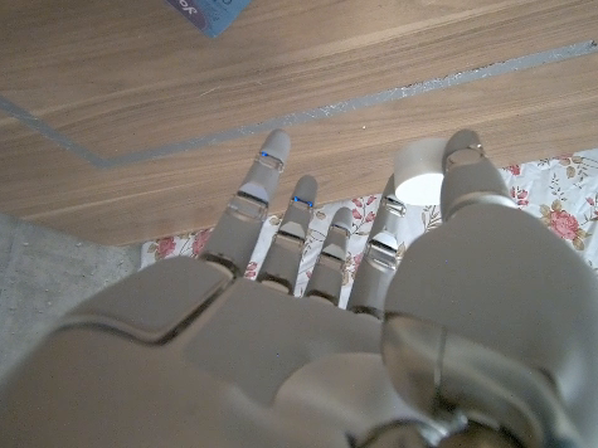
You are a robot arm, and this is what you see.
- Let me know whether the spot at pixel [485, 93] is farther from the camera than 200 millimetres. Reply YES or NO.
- YES
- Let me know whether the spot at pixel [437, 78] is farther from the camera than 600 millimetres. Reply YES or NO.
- NO
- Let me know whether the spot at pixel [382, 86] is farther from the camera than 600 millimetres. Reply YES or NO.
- NO
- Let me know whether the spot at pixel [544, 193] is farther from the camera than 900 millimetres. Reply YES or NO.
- NO
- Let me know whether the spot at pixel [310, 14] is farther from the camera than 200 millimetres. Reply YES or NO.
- YES
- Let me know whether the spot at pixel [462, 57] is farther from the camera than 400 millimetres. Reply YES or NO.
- NO
